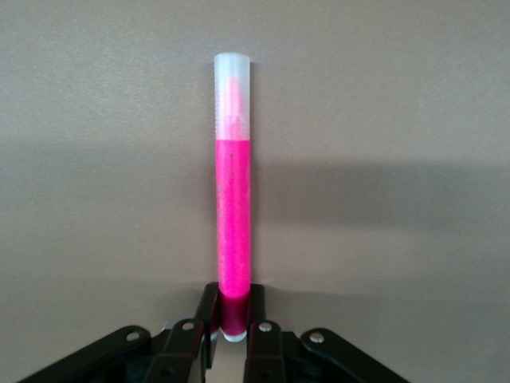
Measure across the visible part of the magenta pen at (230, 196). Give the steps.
True size ≈ 1.5 cm
Opposite edges: (215, 197), (250, 196)
Size in pixels = √((250 − 215)² + (197 − 196)²) = 35 px
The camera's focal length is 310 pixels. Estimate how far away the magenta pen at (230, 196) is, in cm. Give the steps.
Depth = focal length × true size ÷ size in pixels = 310 × 1.5 ÷ 35 = 13.3 cm
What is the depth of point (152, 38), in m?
0.139
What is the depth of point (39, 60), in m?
0.143
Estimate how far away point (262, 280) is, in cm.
15.8
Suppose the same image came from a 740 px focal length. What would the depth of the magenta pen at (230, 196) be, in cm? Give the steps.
Depth = focal length × true size ÷ size in pixels = 740 × 1.5 ÷ 35 = 31.7 cm
